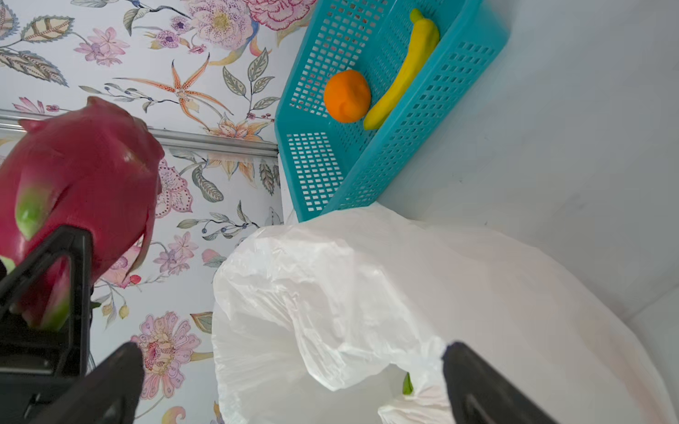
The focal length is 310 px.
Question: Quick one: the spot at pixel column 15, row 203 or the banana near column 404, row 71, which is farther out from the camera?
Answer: The banana near column 404, row 71.

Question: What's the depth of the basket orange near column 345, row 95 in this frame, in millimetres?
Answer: 454 mm.

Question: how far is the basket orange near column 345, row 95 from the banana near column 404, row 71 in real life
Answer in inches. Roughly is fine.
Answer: 4 in.

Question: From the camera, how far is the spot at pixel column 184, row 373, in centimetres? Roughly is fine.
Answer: 63 cm.

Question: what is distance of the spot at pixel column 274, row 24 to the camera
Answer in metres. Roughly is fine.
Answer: 0.51 m.

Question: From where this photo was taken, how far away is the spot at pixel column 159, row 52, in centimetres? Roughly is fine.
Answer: 51 cm.

